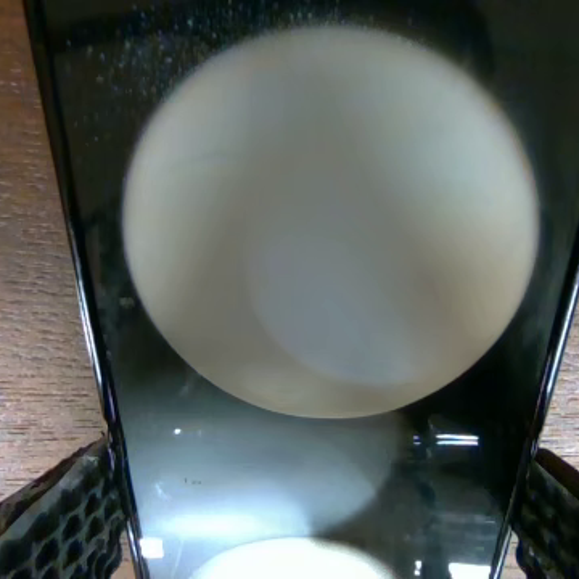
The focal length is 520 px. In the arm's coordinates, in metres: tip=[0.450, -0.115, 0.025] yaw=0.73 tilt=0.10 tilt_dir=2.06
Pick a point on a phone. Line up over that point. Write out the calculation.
Phone: pixel (388, 484)
Where the gripper would land: (325, 475)
Error right in the image ~ 0.011 m
Error up in the image ~ -0.001 m
Image right, in the arm's axes = (cos(yaw), sin(yaw)) = (cos(0.73), sin(0.73)) = (0.745, 0.667)
Image up, in the arm's axes = (-sin(yaw), cos(yaw)) = (-0.667, 0.745)
Move = error right * image right + error up * image up = 0.011 * (0.745, 0.667) + (-0.001) * (-0.667, 0.745) = (0.009, 0.007) m
New position = tip + move = (0.450, -0.115) + (0.009, 0.007) = (0.459, -0.108) m
Distance to move = sqrt(0.009**2 + 0.007**2) = 0.011 m
Lined up to begin with (within 0.02 m)? 0.011 < 0.02, so yes
